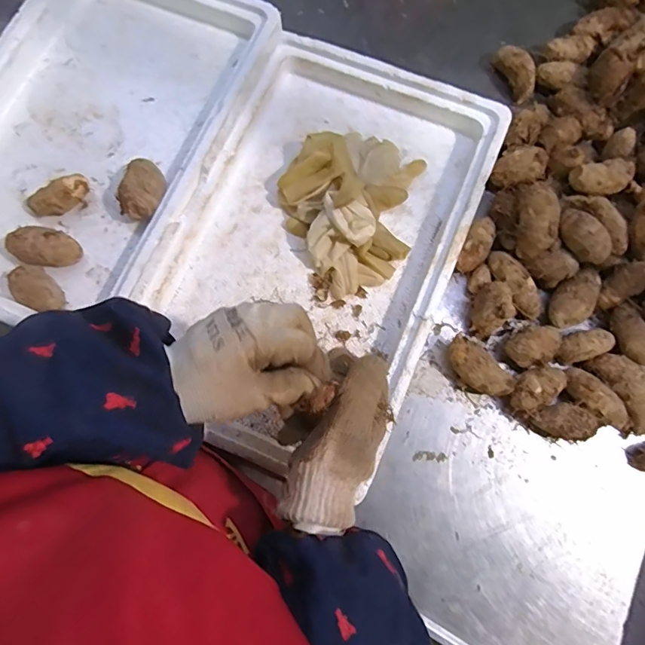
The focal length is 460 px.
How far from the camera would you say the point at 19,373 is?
27.8 centimetres

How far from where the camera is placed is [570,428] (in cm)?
46.4

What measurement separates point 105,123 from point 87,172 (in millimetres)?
72

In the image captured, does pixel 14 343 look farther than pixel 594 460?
No

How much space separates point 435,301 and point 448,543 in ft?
0.811

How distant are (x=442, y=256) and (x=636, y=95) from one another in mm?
292

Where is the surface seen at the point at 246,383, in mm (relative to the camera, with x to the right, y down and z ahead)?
(-52, 41, 311)

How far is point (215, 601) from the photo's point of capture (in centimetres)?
22.2

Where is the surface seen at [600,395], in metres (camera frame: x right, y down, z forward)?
(0.282, 0.075, 0.469)

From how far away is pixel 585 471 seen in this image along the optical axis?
1.599ft

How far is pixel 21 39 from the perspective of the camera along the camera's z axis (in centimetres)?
55.1

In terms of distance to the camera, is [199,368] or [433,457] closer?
[199,368]

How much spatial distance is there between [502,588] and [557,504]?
10.2 cm

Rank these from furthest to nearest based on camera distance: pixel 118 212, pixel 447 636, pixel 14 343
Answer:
1. pixel 118 212
2. pixel 447 636
3. pixel 14 343

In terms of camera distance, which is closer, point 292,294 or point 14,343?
point 14,343

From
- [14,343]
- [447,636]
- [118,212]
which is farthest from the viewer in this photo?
[118,212]

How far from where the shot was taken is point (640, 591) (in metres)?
0.465

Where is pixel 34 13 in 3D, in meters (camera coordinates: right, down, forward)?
(-0.349, -0.374, 0.558)

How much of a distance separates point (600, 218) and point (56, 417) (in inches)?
20.31

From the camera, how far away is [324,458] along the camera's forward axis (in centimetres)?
32.9

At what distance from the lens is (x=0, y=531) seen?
201mm

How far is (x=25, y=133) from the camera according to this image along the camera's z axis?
1.818 ft

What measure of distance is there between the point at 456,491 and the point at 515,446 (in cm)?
8.1
